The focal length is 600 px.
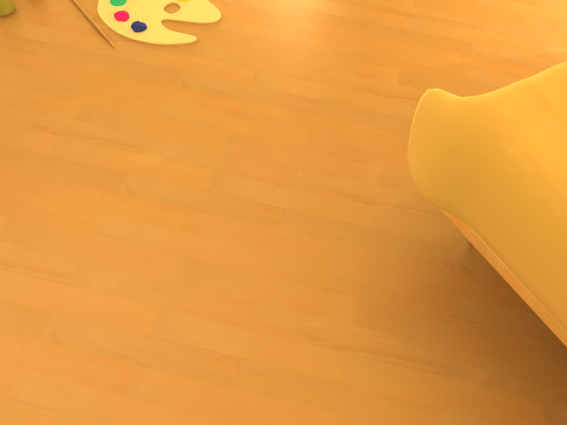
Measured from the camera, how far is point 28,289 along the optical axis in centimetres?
127

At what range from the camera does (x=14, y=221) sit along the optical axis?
53.7 inches

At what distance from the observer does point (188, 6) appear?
6.12 feet

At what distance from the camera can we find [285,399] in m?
1.15

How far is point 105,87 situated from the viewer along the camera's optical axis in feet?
5.38

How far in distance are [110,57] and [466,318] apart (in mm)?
1184

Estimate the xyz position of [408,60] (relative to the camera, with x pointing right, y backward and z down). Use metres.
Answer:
(0.37, -1.78, -0.45)

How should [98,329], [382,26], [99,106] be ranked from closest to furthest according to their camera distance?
[98,329], [99,106], [382,26]

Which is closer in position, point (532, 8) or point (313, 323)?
point (313, 323)

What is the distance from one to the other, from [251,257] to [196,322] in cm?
20

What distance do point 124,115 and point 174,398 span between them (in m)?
0.77

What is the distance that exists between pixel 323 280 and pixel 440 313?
0.86ft

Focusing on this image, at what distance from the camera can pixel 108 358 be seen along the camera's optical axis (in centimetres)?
118

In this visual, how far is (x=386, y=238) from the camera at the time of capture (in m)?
1.39

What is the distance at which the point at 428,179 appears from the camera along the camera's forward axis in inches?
43.3

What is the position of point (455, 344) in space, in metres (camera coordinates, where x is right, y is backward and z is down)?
(0.36, -1.24, 0.28)

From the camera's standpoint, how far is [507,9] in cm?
196

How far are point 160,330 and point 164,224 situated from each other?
0.27m

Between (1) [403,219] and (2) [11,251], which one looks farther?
(1) [403,219]

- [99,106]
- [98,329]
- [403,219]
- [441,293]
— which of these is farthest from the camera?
[99,106]

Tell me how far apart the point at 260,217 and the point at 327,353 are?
37cm

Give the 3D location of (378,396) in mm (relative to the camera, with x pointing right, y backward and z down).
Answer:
(185, -1165, 359)
